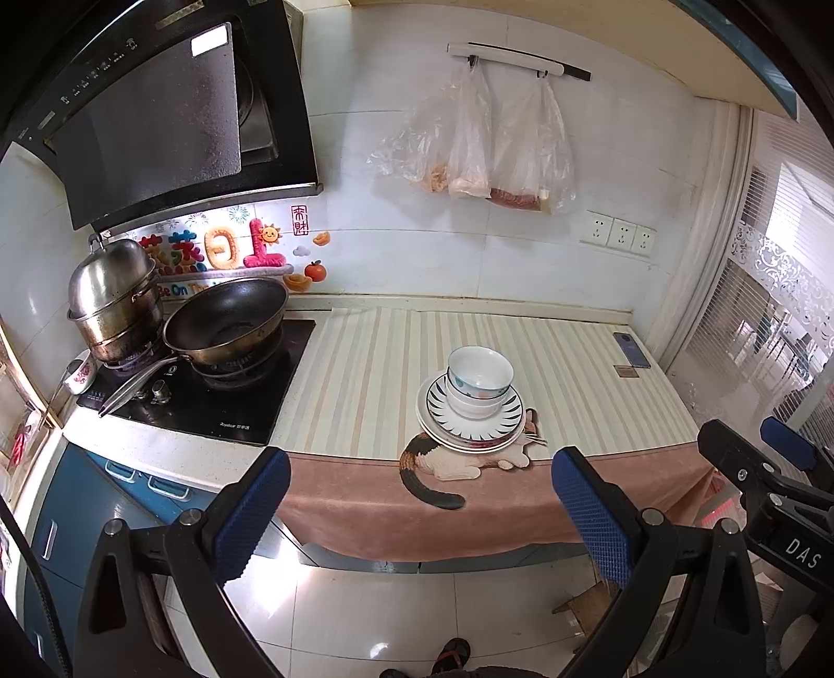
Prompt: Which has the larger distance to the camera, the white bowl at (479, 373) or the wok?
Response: wok

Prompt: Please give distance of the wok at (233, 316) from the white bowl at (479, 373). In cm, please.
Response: 58.2

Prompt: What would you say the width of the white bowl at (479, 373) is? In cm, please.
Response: 11.1

